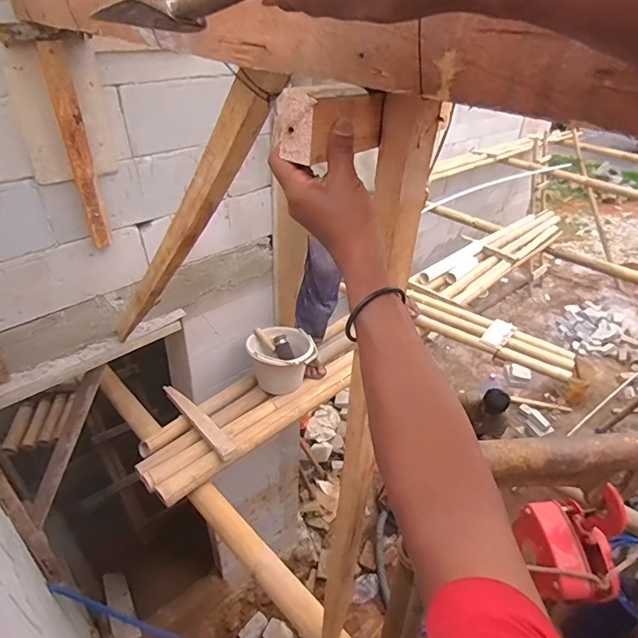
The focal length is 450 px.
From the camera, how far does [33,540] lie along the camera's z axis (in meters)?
1.602

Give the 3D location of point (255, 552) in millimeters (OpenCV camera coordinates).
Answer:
(-198, 729, 1399)

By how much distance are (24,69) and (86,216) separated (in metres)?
0.379

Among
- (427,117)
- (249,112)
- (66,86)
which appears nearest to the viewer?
(427,117)

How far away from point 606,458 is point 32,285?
1.474 metres

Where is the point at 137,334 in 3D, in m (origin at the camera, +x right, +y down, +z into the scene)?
(-0.645, 0.054, 1.601)

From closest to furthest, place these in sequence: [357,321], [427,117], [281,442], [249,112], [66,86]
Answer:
1. [357,321]
2. [427,117]
3. [249,112]
4. [66,86]
5. [281,442]

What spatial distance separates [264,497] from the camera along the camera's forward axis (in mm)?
2754

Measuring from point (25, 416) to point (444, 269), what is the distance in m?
2.329

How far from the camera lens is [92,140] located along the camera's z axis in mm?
1257

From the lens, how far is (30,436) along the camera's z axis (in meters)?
1.739

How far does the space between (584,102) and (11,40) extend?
1239 mm

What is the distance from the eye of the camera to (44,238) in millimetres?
1298

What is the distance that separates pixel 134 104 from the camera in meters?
1.325

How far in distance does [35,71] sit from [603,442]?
145.4cm

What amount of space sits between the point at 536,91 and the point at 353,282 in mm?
186

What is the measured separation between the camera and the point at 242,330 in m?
1.961

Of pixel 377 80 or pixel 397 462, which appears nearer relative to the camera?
pixel 397 462

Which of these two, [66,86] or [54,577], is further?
[54,577]

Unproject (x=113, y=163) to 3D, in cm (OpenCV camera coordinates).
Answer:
(-60.9, -46.1, 133.7)

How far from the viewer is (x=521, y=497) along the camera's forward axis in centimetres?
96.0

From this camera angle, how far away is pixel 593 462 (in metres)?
0.723

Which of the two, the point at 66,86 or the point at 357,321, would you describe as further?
the point at 66,86
